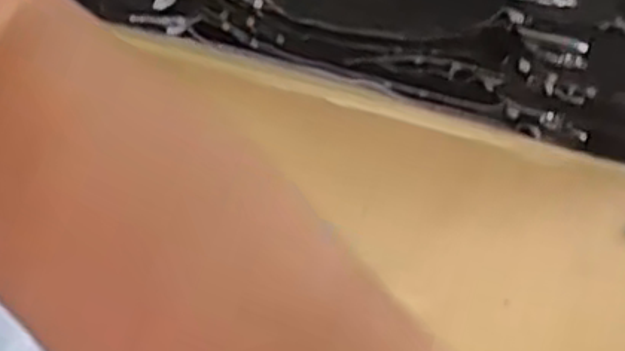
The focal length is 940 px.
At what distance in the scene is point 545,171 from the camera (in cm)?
68.7

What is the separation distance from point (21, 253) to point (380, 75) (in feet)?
1.691

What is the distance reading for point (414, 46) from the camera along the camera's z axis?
703 millimetres

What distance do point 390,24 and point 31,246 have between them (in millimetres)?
504

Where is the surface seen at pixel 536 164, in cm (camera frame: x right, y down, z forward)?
(15.8, -0.9, 69.2)

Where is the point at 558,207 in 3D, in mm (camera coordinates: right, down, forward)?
(169, 21, 676)

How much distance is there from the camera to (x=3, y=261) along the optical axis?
24.9 cm

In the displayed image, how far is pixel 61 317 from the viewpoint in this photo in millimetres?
237

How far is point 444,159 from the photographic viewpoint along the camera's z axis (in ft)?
2.297

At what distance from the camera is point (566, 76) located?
0.674 metres

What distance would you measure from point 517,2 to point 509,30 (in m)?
0.021

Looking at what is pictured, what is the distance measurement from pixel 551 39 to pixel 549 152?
9.0cm

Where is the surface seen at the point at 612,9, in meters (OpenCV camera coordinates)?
(0.195, -0.109, 0.637)

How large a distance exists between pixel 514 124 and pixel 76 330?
52.9 cm

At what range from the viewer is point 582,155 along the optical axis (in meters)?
0.703

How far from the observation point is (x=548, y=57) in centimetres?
66.9

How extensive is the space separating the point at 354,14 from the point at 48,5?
1.539 feet

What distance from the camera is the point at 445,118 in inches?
28.20
